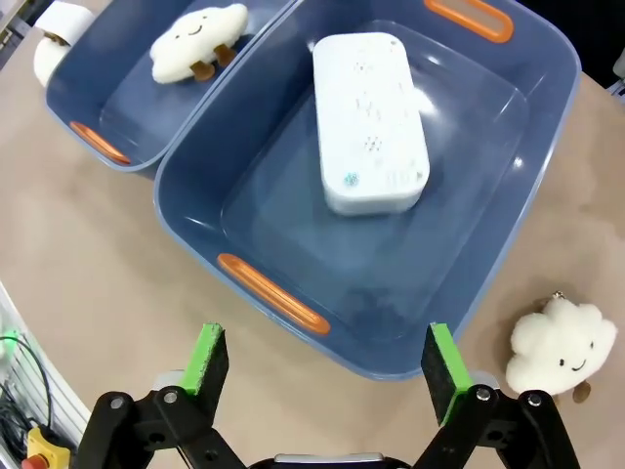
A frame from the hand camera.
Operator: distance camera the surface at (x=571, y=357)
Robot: Relative to the camera, the surface at (x=571, y=357) sits at a depth of 19.5 cm.
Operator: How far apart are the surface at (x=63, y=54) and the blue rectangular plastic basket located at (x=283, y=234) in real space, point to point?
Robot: As the crow flies, the surface at (x=63, y=54) to the blue rectangular plastic basket located at (x=283, y=234) is 37.6 cm.
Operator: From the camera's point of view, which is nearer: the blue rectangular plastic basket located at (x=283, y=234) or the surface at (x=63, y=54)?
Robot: The blue rectangular plastic basket located at (x=283, y=234) and the surface at (x=63, y=54) differ in depth, and the closer of them is the blue rectangular plastic basket located at (x=283, y=234).
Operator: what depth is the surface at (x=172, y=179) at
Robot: From the lens, the surface at (x=172, y=179) is about 21.5 cm away.
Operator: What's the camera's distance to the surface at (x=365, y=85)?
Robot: The distance between the lens and the surface at (x=365, y=85) is 23.0 cm.
